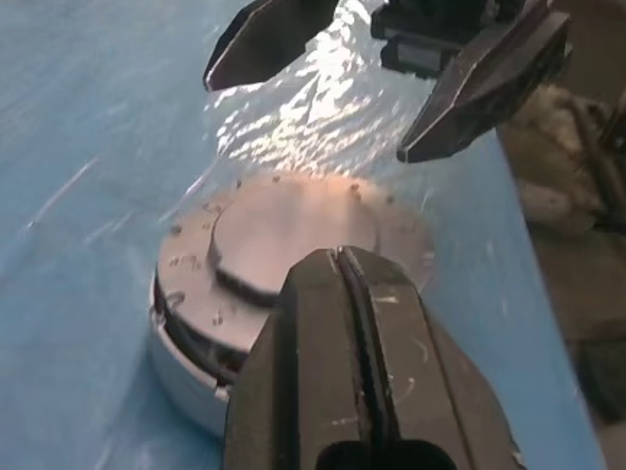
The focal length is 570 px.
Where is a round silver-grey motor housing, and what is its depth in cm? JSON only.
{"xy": [229, 256], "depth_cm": 17.5}
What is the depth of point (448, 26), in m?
0.20
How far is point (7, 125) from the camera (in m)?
0.32
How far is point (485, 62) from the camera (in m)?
0.17
